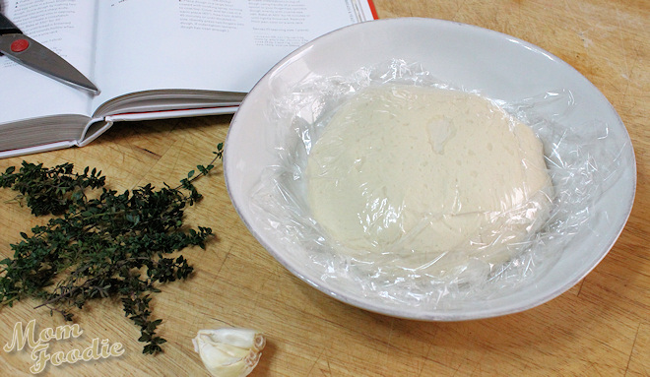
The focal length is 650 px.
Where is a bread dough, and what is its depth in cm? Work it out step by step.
Pixel: (426, 179)
Endpoints: (306, 171), (551, 189)
Size in the image = sqrt((551 - 306)^2 + (189 - 171)^2) = 246 px
Actual size: about 15.9 cm
Depth = focal length * actual size / size in the image = 650 * 15.9 / 246 = 42.0 cm
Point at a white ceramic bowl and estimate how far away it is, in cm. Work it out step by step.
Pixel: (466, 71)
Endpoints: (244, 103), (634, 174)
Size in the image = sqrt((634 - 244)^2 + (174 - 103)^2) = 396 px
Actual size: about 29.4 cm
Depth = focal length * actual size / size in the image = 650 * 29.4 / 396 = 48.3 cm
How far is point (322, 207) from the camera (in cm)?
43.2
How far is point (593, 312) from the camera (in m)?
0.417
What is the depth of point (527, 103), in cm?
49.2
